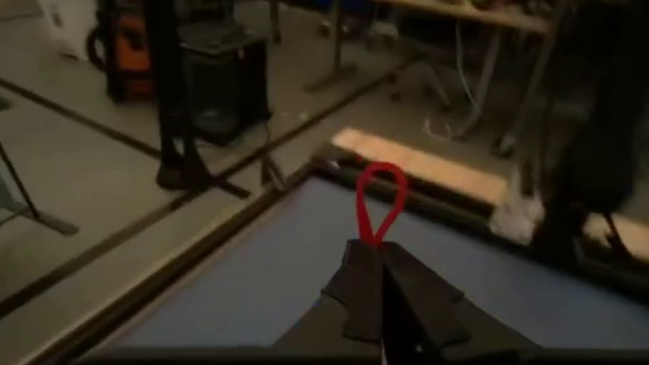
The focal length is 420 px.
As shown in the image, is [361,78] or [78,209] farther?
[361,78]

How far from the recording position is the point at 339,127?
2754 mm

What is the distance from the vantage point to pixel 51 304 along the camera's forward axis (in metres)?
1.49

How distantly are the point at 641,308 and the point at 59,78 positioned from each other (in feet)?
12.09

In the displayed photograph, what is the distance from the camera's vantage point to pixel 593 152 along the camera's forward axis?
45.6 cm

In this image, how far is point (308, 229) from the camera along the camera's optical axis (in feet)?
1.88

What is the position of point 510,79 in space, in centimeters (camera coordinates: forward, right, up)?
(301.5, 136.3, 75.0)

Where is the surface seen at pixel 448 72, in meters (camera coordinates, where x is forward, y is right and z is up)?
(3.360, 1.002, 0.890)

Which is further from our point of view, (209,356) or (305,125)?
(305,125)

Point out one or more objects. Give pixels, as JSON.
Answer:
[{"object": "red rubber band", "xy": [379, 207]}]

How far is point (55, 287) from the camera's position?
1558mm

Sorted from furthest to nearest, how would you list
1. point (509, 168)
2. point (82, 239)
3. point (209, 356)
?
point (509, 168) → point (82, 239) → point (209, 356)

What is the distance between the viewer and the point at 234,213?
0.57m

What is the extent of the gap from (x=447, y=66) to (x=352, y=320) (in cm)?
356.8

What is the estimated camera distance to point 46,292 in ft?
5.03

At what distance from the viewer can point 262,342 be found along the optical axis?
42.4 cm

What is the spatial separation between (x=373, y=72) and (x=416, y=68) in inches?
16.81

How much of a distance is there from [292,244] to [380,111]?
8.409 feet
